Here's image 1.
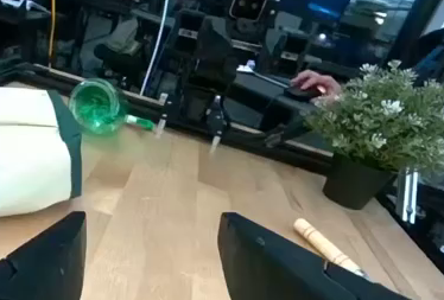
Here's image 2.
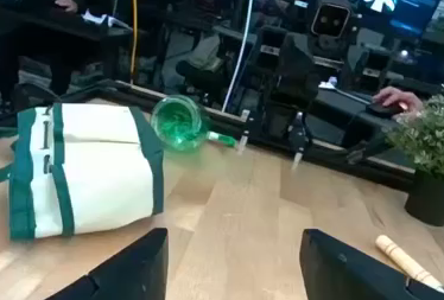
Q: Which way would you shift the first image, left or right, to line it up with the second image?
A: right
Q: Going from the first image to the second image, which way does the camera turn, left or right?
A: left
